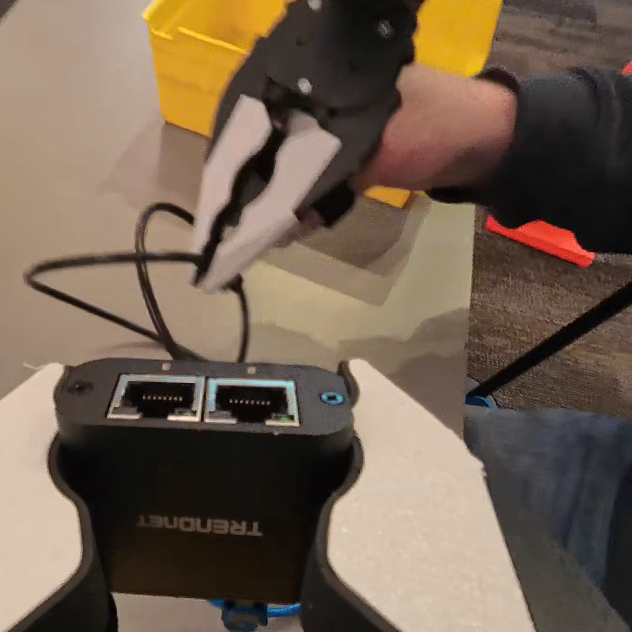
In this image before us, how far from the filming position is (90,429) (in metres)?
0.08

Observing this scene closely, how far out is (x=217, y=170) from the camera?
29.2 centimetres

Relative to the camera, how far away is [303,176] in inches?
11.08

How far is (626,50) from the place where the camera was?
2409 mm

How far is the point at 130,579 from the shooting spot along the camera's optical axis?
0.10m

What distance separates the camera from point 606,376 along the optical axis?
1442 mm

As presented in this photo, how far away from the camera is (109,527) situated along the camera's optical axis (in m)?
0.09

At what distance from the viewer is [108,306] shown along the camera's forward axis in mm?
412

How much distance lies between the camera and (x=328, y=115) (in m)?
0.29

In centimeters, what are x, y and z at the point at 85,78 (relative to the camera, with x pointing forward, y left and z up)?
(57.6, 26.3, 25.7)

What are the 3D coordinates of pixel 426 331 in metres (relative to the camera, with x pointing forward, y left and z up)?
(0.474, -0.086, -0.020)

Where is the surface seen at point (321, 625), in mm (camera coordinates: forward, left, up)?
(68, -1, -45)
